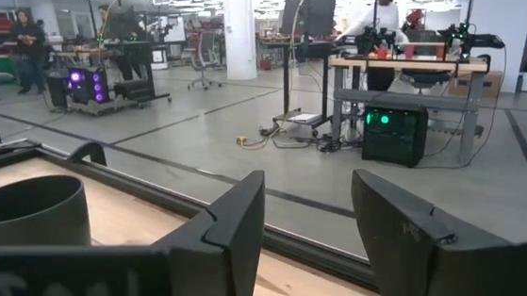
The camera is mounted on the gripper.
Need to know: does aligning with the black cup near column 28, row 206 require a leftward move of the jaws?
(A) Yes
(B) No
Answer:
A
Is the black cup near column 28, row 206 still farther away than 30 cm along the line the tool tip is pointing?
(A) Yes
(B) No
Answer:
B
